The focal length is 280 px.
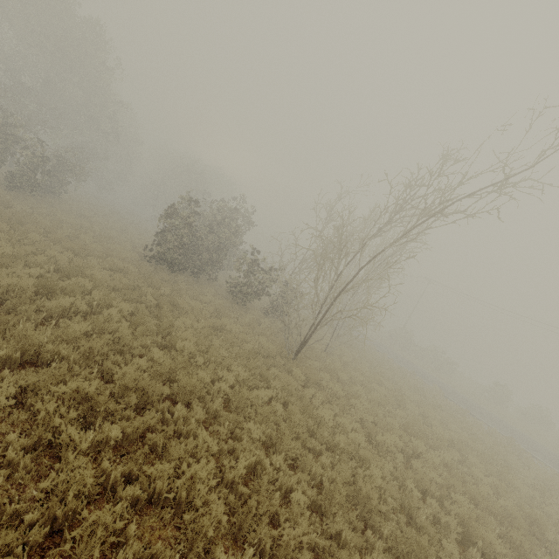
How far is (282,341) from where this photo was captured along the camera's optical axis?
1491 centimetres

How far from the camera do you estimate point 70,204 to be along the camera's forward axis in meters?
23.7

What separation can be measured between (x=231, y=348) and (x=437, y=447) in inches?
344

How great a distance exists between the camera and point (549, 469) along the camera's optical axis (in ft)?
52.1

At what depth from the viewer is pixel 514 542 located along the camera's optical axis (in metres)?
6.86

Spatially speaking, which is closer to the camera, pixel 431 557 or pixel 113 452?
pixel 113 452

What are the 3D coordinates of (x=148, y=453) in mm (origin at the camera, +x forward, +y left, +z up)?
(4883, 2281, -3044)

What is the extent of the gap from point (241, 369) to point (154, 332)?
3051 millimetres

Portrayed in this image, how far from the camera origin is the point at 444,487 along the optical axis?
7.66 meters

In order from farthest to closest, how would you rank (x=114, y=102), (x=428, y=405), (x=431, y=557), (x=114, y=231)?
(x=114, y=102), (x=114, y=231), (x=428, y=405), (x=431, y=557)

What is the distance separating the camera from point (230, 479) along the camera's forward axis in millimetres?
4793

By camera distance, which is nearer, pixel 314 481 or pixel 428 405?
pixel 314 481

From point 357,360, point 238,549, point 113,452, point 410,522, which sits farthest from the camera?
point 357,360

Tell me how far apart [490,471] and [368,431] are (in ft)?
18.0

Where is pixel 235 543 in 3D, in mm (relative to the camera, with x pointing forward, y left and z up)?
(4125, 651, -3899)

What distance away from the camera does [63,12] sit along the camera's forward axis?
2284 centimetres

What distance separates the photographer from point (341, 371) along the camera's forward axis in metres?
14.9

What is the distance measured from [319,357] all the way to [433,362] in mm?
32732

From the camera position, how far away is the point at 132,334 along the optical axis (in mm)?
7887

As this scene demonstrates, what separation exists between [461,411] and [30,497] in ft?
74.7

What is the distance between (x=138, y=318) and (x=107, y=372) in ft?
8.31

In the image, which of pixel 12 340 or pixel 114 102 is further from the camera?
pixel 114 102
